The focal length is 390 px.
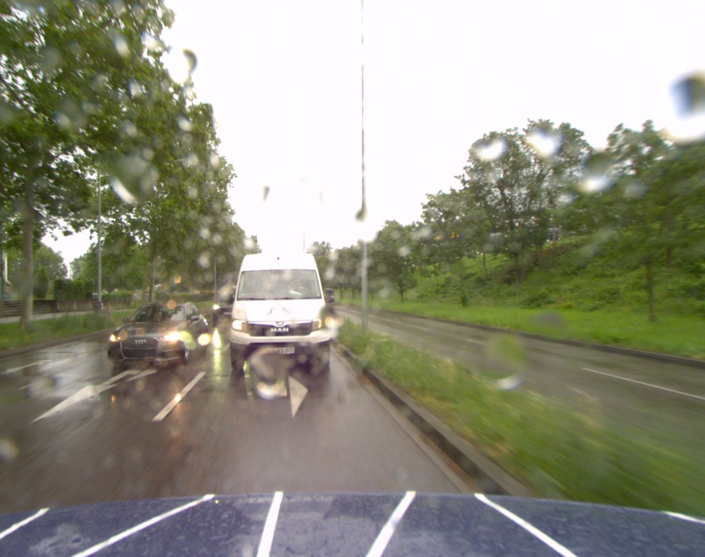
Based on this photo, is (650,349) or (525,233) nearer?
(650,349)

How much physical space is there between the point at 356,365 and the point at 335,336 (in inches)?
204

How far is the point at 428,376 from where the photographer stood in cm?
652

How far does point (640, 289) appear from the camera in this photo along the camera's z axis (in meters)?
23.4

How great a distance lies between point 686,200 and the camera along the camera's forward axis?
55.6 ft

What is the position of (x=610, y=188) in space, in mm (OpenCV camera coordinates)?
(8859, -3125, 16125)

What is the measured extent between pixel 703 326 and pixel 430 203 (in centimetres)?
1828

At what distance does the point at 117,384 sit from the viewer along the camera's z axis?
22.1 feet

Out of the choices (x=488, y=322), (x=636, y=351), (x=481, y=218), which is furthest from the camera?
(x=481, y=218)

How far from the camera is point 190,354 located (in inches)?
342

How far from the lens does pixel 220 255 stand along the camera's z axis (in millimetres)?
40862

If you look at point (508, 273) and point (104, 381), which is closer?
point (104, 381)

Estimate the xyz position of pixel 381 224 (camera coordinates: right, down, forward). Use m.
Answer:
(4.53, -10.02, 77.11)

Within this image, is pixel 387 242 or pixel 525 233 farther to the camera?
pixel 387 242

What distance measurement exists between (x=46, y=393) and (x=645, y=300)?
78.7 ft

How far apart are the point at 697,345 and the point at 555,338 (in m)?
3.54

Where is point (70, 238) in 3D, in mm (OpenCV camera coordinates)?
(-12493, -1830, 15398)

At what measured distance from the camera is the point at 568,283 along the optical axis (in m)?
29.8

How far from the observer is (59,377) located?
713 centimetres

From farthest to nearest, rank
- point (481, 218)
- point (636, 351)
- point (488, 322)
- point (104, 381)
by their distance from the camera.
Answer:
point (481, 218), point (488, 322), point (636, 351), point (104, 381)

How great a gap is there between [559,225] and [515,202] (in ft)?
54.1

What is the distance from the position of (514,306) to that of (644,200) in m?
12.3

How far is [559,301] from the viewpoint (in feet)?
86.1
